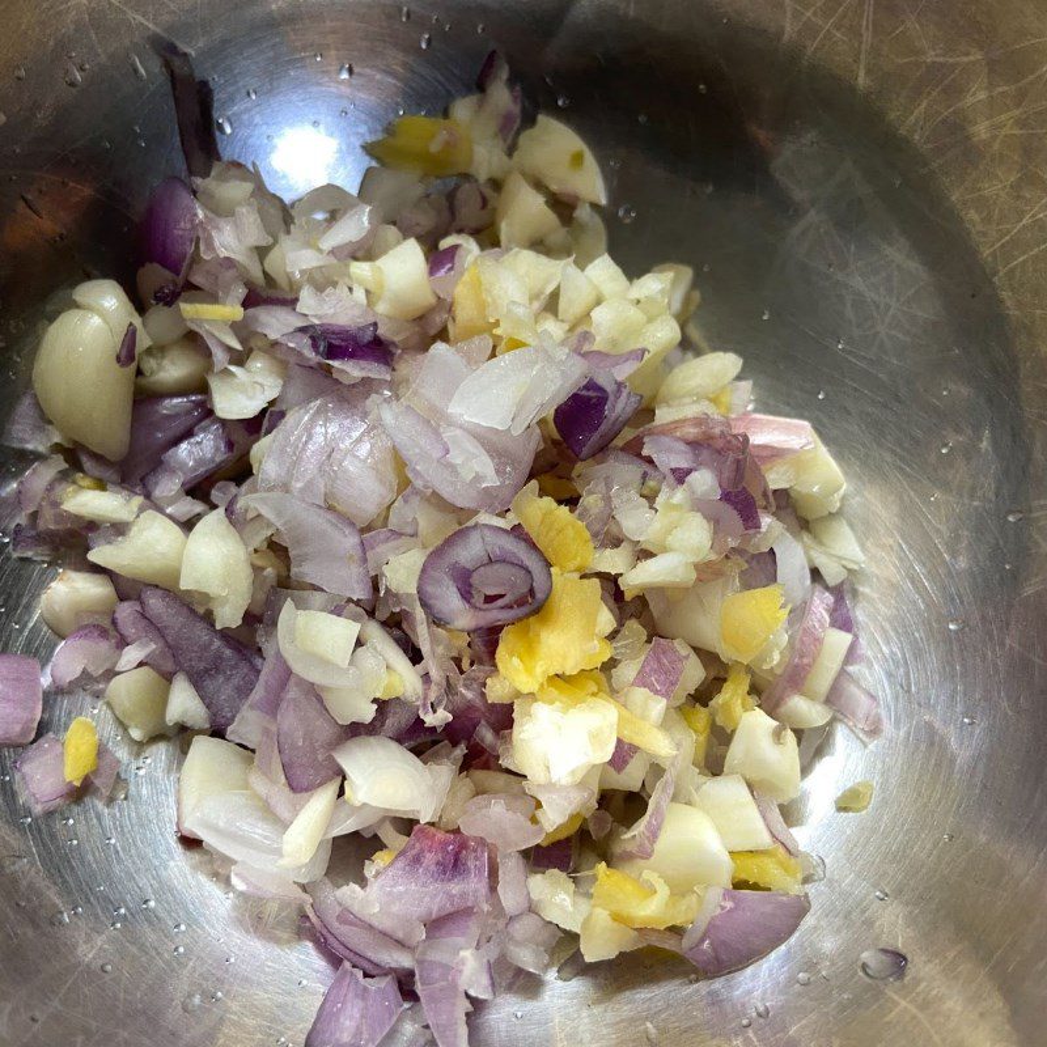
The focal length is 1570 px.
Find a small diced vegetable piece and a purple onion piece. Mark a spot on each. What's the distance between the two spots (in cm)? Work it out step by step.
Small diced vegetable piece: at (686, 852), depth: about 20.2 cm
Purple onion piece: at (203, 655), depth: about 21.5 cm
Gap across the image: about 6.9 cm
Depth gap = 21.5 - 20.2 = 1.3 cm
Total distance = sqrt(gap across the image^2 + depth gap^2) = sqrt(6.9^2 + 1.3^2) = 7.0 cm
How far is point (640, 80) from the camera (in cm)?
24.2
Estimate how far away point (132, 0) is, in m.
0.222
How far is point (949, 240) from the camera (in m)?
0.231
